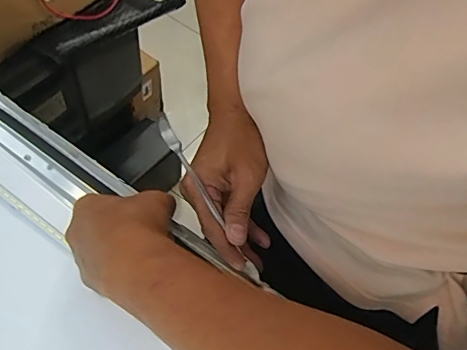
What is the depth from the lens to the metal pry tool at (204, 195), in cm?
37.1
